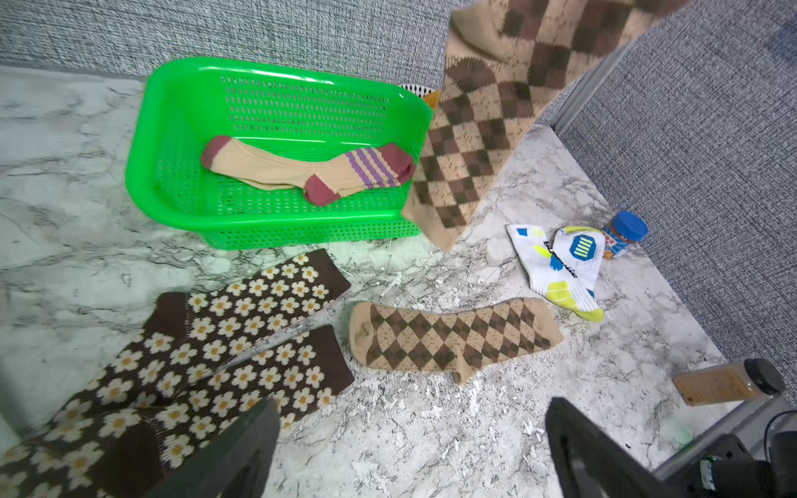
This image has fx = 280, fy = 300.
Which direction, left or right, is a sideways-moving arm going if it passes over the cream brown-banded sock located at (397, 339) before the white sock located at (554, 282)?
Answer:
right
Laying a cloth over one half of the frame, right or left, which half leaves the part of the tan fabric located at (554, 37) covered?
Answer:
right
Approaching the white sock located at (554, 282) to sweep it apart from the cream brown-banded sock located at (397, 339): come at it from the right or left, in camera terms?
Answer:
left
